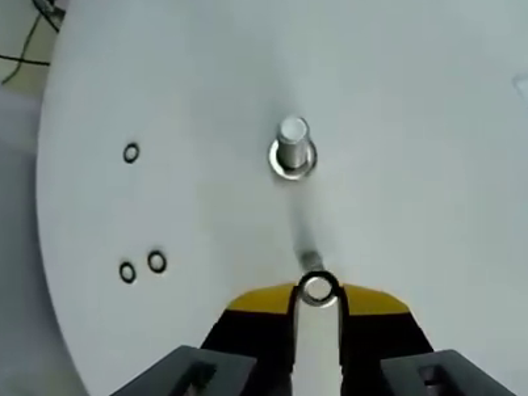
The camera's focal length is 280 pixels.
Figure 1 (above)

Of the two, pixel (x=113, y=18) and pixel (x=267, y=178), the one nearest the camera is pixel (x=267, y=178).
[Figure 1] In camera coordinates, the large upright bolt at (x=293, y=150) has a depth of 6 in.
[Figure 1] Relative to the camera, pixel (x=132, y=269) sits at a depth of 9 in.
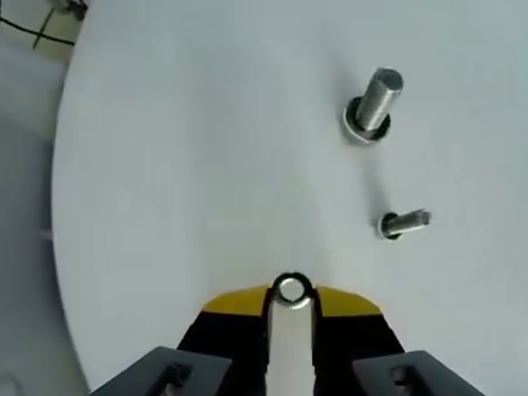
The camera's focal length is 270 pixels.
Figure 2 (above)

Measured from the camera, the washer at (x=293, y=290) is 5 in away.
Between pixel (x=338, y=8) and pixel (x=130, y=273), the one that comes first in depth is pixel (x=130, y=273).
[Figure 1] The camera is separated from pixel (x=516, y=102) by 8 in.
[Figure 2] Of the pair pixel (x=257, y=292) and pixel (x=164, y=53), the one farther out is pixel (x=164, y=53).
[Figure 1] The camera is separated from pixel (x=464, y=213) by 8 in.
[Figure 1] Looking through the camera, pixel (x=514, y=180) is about 7 in away.
